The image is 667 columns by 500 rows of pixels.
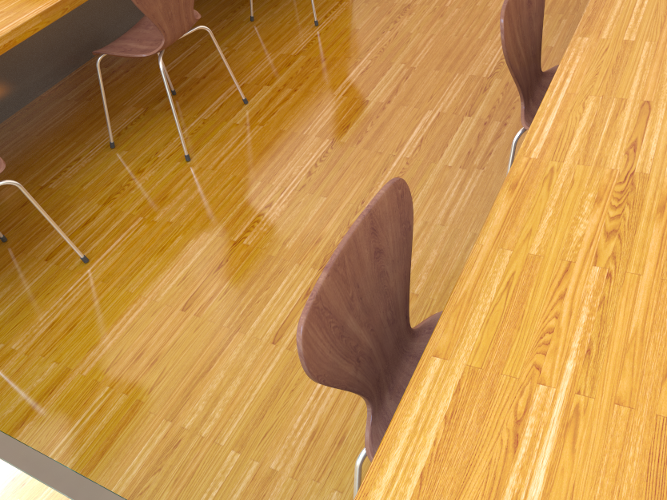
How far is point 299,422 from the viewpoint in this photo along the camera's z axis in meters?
1.67

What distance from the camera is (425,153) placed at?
94.6 inches

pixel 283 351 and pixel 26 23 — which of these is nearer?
pixel 283 351

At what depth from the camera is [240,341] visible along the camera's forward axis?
189 centimetres

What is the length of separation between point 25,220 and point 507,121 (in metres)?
1.71

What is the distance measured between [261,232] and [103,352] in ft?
1.93

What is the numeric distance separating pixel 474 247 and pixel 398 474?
417 mm

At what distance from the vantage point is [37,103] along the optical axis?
3134 mm

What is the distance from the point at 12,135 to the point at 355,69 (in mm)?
1440

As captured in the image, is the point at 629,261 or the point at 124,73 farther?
the point at 124,73

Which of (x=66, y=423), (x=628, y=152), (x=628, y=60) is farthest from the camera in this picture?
(x=66, y=423)

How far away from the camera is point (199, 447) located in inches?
65.4

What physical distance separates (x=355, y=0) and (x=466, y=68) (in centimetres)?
94

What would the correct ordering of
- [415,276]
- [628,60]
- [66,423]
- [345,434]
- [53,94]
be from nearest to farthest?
[628,60] → [345,434] → [66,423] → [415,276] → [53,94]

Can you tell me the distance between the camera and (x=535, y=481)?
2.71 feet

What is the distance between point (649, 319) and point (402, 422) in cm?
37

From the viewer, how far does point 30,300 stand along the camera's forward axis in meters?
2.15

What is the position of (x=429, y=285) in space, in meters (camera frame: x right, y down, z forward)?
(0.26, 0.10, 1.93)

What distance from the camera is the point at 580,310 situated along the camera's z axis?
1.00 metres

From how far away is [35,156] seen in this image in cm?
279

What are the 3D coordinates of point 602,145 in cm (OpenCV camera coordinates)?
(49, -19, 129)

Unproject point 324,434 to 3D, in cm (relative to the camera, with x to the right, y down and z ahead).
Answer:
(-2, 42, 163)

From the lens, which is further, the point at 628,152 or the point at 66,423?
the point at 66,423
